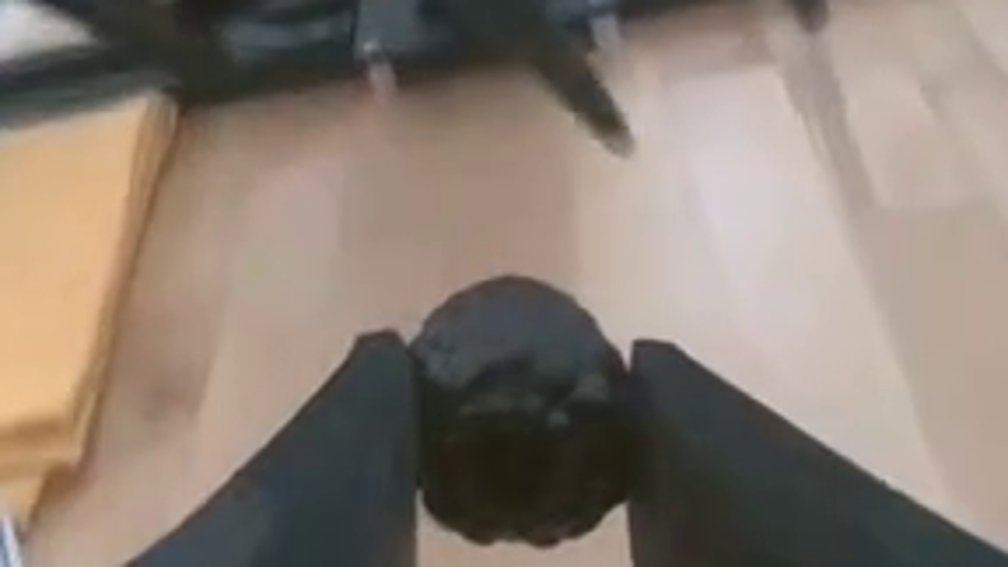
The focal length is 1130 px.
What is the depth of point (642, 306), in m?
0.394
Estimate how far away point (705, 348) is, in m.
0.373
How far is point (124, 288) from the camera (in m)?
0.463
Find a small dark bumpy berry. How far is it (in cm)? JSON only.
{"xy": [526, 383], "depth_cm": 9.8}
